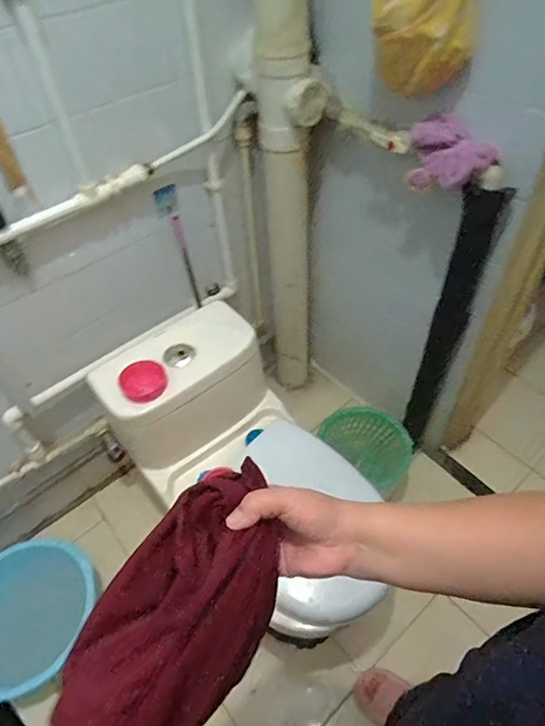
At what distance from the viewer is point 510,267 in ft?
4.01

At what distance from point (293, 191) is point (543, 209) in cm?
56.8

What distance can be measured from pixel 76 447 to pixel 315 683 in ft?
2.90

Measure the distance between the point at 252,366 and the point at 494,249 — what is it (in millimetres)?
656

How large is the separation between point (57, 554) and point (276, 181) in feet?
3.65

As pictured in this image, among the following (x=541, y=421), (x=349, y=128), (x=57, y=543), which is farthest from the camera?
(x=541, y=421)

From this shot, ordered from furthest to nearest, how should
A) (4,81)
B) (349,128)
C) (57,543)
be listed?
1. (57,543)
2. (349,128)
3. (4,81)

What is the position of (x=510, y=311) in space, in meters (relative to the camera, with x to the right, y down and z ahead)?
(0.712, -0.154, 1.411)

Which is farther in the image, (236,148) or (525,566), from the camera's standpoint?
(236,148)

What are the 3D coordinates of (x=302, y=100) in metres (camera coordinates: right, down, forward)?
(0.063, -0.552, 0.990)

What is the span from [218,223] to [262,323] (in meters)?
0.40

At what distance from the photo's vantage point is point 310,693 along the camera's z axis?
1141mm

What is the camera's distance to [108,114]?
1103 mm

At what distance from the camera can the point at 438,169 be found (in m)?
0.87

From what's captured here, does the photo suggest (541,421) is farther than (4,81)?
Yes

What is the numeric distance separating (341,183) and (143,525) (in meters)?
1.18

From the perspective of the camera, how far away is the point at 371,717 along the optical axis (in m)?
1.11

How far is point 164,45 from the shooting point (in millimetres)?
934

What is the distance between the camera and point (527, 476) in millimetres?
1450

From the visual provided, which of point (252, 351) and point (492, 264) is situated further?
point (492, 264)

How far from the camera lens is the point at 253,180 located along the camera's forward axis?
1175 millimetres

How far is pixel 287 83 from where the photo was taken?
3.113 feet

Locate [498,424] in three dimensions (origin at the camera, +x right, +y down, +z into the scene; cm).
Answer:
(77.4, 21.0, 161.2)
